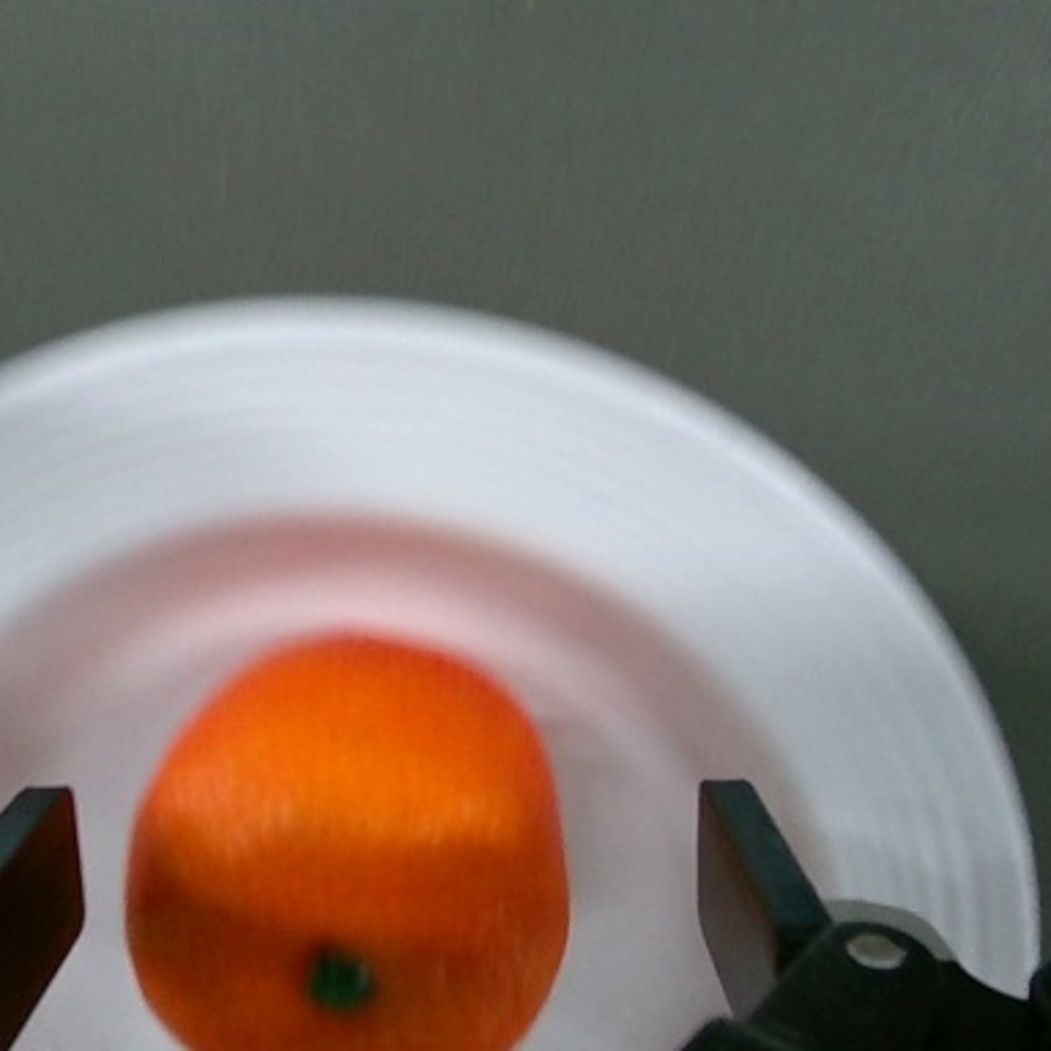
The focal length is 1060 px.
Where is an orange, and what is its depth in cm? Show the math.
Pixel: (346, 912)
Edges: (130, 866), (565, 866)
Size in pixels = 565 - 130 = 435 px
True size: about 6.1 cm
Distance from the camera = focal length * true size / size in pixels = 1060 * 6.1 / 435 = 14.9 cm
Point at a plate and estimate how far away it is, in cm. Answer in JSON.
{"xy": [17, 592], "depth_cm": 16.6}
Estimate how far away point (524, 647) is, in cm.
18.0
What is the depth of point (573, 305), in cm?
18.2
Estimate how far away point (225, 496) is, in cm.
16.4
